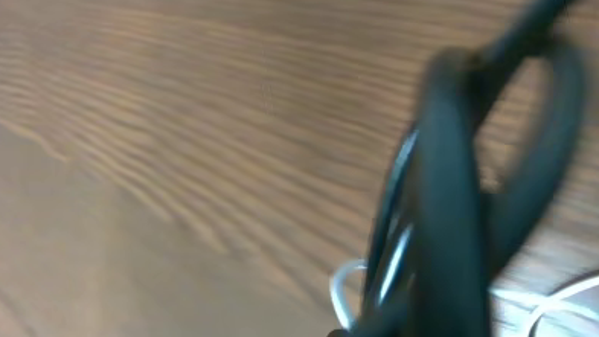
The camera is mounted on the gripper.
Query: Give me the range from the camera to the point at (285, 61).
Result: 11.6 inches.
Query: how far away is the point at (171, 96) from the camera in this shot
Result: 14.6 inches.
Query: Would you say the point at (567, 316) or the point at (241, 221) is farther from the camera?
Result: The point at (241, 221).
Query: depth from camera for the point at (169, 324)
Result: 14.5 inches.
